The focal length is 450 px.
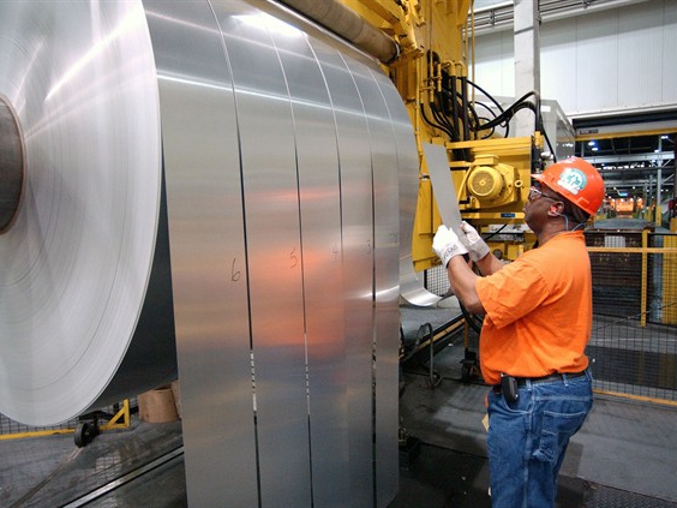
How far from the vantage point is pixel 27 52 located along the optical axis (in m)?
1.16

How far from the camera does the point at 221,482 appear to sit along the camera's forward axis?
1.14 metres

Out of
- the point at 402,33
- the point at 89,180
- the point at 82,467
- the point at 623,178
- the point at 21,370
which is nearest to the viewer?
the point at 89,180

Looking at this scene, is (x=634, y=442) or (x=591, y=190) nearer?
(x=591, y=190)

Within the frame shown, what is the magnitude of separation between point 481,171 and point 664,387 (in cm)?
346

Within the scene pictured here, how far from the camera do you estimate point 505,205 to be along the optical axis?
13.1 ft

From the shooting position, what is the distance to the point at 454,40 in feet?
13.4

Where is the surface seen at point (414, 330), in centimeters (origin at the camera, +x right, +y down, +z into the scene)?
(115, 116, 679)

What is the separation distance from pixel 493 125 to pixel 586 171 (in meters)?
2.42

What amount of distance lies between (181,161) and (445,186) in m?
1.74

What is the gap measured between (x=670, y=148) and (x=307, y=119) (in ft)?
70.9

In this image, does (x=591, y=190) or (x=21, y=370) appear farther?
(x=591, y=190)

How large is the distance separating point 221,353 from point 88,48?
0.77 meters

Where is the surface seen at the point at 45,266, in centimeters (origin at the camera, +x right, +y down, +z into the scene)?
(-75, 3, 117)

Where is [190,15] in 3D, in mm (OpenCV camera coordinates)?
(-368, -594, 1126)

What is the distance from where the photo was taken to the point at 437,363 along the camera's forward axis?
5707 mm

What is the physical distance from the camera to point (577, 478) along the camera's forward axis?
320 centimetres

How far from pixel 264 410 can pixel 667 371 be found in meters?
5.94

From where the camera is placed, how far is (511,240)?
4.90 meters

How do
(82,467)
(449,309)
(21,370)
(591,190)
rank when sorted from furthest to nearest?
(449,309)
(82,467)
(591,190)
(21,370)

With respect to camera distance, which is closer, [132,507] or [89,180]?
[89,180]

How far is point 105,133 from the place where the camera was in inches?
39.9

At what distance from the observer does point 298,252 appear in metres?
1.42
